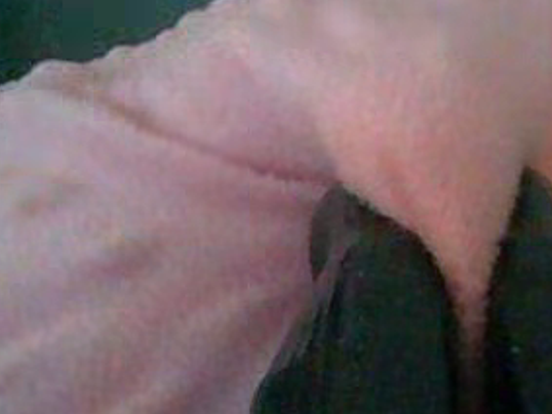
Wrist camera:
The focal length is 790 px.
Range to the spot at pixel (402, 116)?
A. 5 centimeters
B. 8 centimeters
B
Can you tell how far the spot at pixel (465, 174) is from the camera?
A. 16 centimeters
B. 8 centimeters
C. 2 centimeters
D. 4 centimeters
B
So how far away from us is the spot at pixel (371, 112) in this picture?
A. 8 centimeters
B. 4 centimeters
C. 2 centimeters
A
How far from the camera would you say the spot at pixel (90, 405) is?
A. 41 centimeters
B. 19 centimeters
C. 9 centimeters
C
